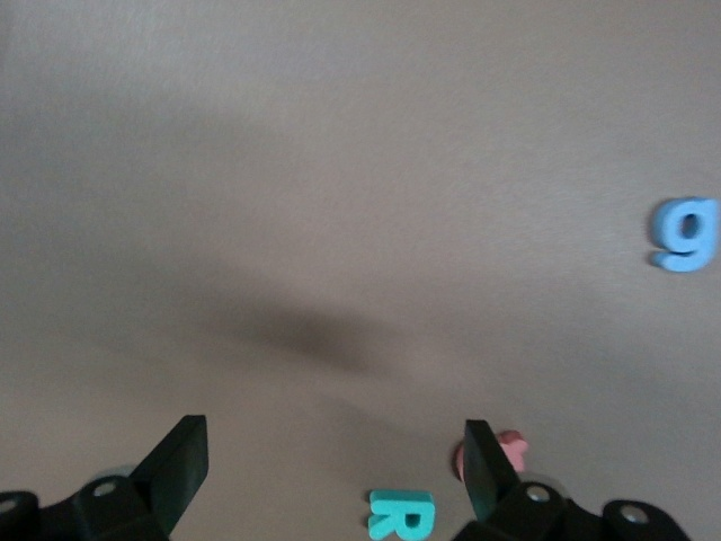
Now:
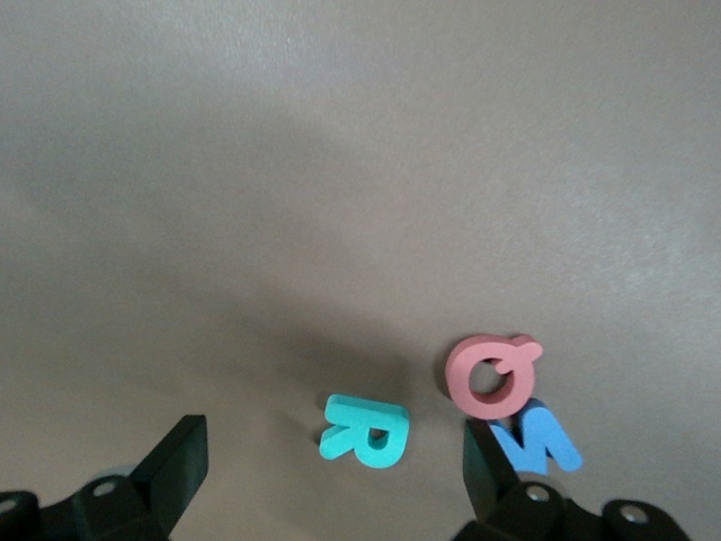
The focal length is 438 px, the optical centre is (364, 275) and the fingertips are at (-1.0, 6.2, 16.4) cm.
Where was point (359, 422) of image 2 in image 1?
[397, 510]
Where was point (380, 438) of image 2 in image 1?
[414, 519]
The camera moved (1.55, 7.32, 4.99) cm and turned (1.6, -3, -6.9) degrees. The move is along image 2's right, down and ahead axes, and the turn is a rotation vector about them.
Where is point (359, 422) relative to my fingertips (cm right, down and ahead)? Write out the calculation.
Same point in image 1: (397, 510)
Lens distortion: small
With the camera's turn undone = (397, 510) rotated by (-1.6, 3, 6.9) degrees = (391, 531)
Shift in y = 531 − 422 = 109 px
Pixels from centre = 531 − 275 = 256 px
Depth = (focal length × move down − pixels from centre × move ahead) / shift = (438 × 7.32 − 256 × 4.99) / 109 = (3206.16 − 1277.44) / 109 = 1928.72 / 109 = 17.7 cm
Right of the camera = (x − centre x) × depth / focal length = (359 − 364) × 17.7 / 438 = -0.2 cm
Down from the camera = (y − centre y) × depth / focal length = (422 − 275) × 17.7 / 438 = 5.9 cm
Offset = (right, down, depth) − fingertips = (-0.2, 5.9, 17.7) − (-1.0, 6.2, 16.4) = (0.8, -0.3, 1.3) cm
Would closing now pinch that exact spot? maybe
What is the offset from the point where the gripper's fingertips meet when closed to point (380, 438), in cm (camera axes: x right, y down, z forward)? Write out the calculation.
Same point in image 1: (414, 519)
Lens distortion: small
With the camera's turn undone = (414, 519) rotated by (-1.6, 3, 6.9) degrees = (407, 542)
Shift in y = 542 − 438 = 104 px
Pixels from centre = 542 − 275 = 267 px
Depth = (focal length × move down − pixels from centre × move ahead) / shift = (438 × 7.32 − 267 × 4.99) / 104 = (3206.16 − 1332.33) / 104 = 1873.83 / 104 = 18.0 cm
Right of the camera = (x − centre x) × depth / focal length = (380 − 364) × 18.0 / 438 = 0.7 cm
Down from the camera = (y − centre y) × depth / focal length = (438 − 275) × 18.0 / 438 = 6.7 cm
Offset = (right, down, depth) − fingertips = (0.7, 6.7, 18.0) − (-1.0, 6.2, 16.4) = (1.7, 0.5, 1.6) cm
Would closing now pinch that exact spot? no
